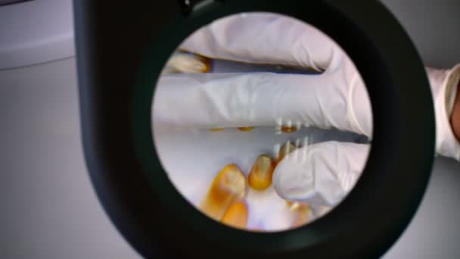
the round magnifying lens grip opening: 12 cm
viewer distance to the round magnifying lens: 32 cm
